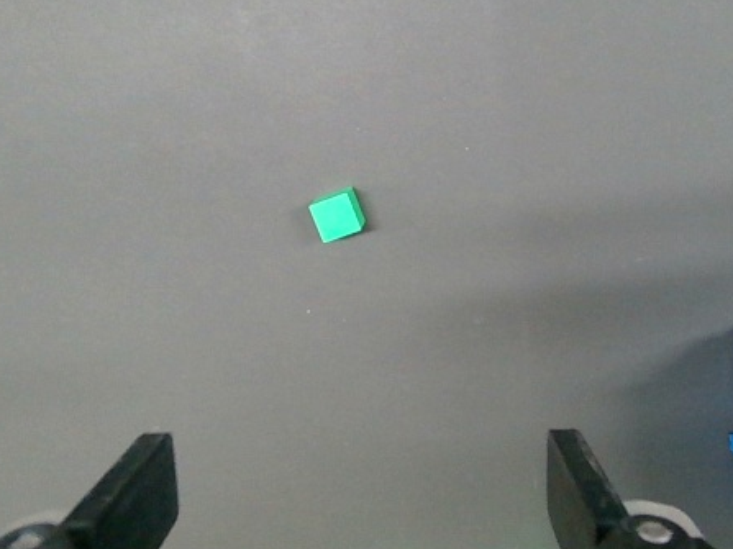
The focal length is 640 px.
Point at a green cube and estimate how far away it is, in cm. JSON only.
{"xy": [338, 217], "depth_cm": 56.2}
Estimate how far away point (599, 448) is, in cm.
62.5
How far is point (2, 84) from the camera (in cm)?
57.0
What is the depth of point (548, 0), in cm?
53.2
